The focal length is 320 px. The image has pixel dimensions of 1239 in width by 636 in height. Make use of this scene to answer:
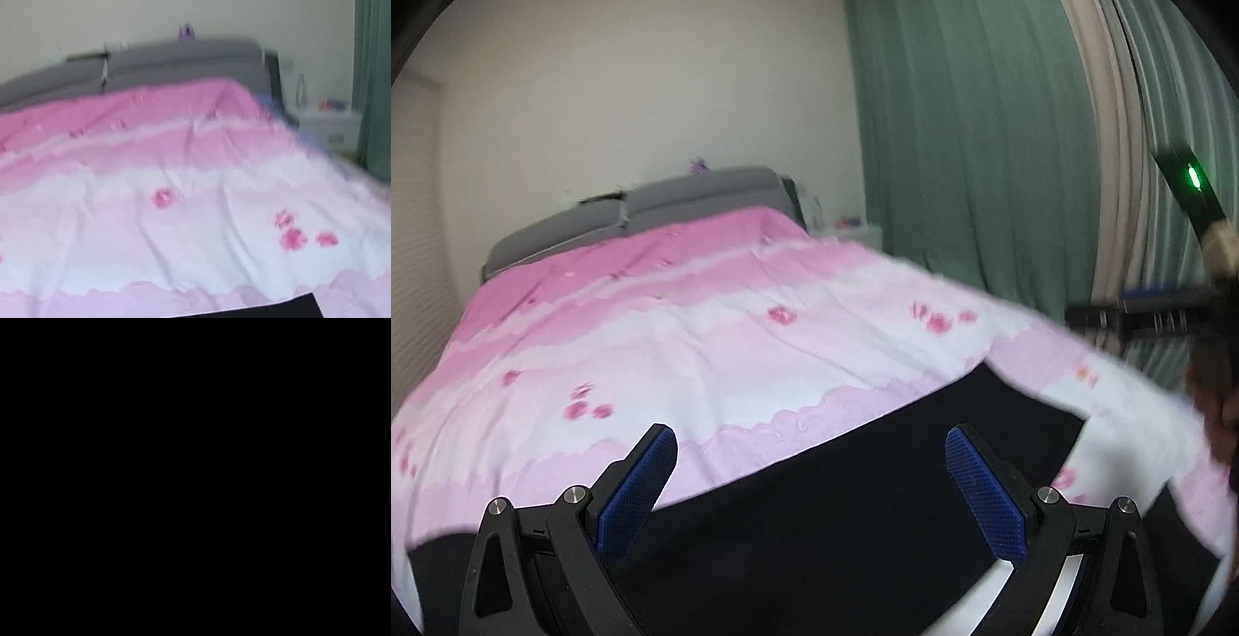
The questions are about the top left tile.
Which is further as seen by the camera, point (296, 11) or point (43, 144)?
point (296, 11)

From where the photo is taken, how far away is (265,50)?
1951 millimetres

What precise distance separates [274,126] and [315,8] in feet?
4.52

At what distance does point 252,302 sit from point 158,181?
0.39m

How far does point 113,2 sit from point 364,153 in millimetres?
1834

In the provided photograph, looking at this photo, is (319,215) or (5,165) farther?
(5,165)

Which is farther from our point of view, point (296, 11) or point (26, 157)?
point (296, 11)

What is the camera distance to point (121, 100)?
136.8 cm

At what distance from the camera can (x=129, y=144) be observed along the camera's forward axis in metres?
0.97

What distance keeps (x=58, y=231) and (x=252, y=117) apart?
79.2cm

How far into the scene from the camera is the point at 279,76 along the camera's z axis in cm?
182.2

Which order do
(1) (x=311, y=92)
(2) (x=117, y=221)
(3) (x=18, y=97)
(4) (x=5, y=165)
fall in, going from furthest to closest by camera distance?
(1) (x=311, y=92), (3) (x=18, y=97), (4) (x=5, y=165), (2) (x=117, y=221)

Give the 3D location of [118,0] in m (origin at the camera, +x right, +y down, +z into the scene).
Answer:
(-0.517, -1.042, 1.840)

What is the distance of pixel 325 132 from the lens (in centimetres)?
189.1

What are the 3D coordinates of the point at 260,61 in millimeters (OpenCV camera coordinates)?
(348, -575, 1763)

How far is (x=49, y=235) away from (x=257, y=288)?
0.40m

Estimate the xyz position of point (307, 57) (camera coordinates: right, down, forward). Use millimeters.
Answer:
(698, -709, 1964)

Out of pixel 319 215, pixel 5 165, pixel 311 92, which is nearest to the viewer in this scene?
pixel 319 215

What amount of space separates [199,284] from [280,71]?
1850mm

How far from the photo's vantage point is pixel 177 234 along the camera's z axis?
0.50 meters

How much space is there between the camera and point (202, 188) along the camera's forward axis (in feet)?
2.13

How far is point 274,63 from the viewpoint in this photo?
5.915 ft

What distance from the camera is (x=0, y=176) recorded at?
0.91 metres
